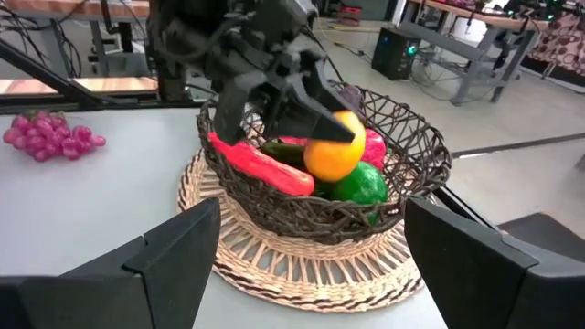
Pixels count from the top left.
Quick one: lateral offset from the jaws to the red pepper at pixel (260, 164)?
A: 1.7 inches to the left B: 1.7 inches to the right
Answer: A
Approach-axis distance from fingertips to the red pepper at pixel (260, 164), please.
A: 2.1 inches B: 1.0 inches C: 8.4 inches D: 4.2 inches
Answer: C
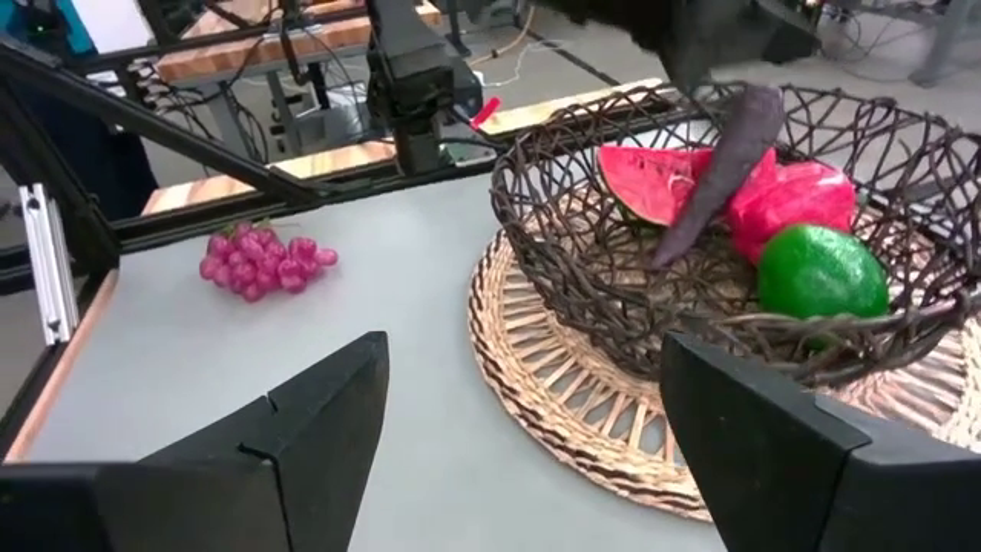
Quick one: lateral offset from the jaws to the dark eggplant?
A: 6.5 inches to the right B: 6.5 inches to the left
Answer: A
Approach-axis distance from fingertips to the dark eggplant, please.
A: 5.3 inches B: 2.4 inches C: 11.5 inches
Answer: C
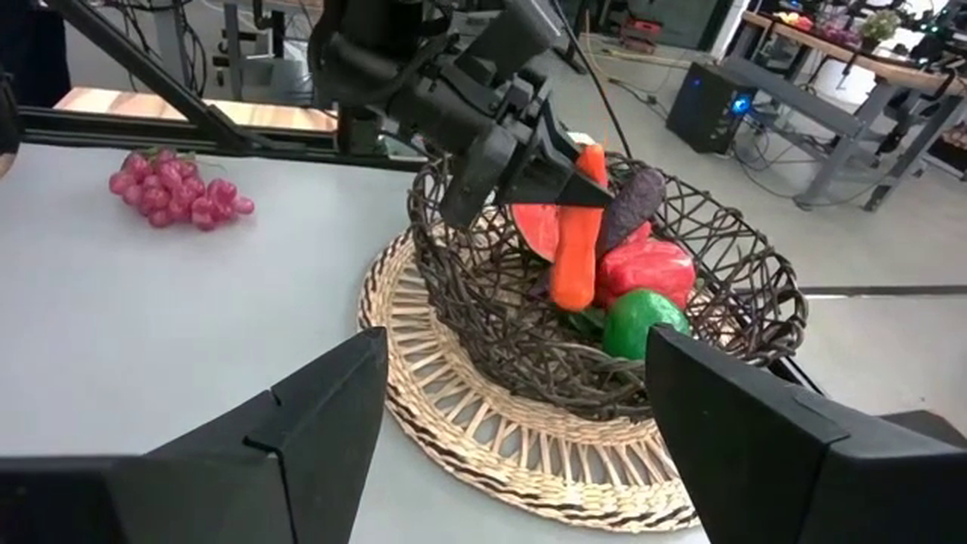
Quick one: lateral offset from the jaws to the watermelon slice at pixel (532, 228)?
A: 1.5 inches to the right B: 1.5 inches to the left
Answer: A
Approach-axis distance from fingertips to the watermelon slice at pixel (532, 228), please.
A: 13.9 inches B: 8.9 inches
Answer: A
